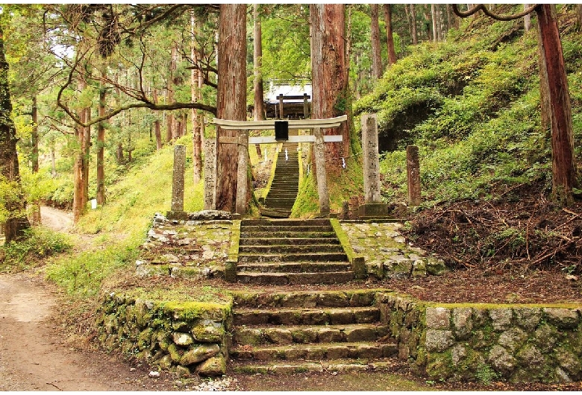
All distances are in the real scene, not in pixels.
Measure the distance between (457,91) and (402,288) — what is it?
12.7 meters

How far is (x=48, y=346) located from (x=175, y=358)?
269 cm

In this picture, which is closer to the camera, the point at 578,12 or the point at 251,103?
the point at 578,12

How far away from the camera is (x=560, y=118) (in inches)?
303

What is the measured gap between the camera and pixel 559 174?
7.80m

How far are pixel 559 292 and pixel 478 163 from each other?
607 cm

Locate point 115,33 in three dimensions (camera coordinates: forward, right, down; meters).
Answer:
(10.85, -4.18, -3.91)

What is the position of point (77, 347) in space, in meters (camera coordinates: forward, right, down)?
(6.71, -3.14, 2.21)

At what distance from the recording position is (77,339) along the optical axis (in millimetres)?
7000

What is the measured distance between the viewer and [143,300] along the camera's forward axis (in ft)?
19.7

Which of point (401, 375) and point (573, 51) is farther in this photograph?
point (573, 51)

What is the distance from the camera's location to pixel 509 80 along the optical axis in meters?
14.8

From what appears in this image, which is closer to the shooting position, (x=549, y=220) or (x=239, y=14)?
(x=549, y=220)

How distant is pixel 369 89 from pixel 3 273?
84.9ft

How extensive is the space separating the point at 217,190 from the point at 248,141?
5.27 feet

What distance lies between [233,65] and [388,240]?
5691 mm

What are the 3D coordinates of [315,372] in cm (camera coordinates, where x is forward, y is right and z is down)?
(546, 29, 209)

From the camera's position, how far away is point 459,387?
16.1 feet

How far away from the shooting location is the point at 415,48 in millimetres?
24234

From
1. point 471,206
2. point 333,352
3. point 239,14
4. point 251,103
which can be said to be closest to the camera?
point 333,352

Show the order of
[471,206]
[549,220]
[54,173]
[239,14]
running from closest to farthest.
[549,220]
[471,206]
[239,14]
[54,173]

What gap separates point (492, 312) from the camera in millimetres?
5113

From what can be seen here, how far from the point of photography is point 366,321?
655 centimetres
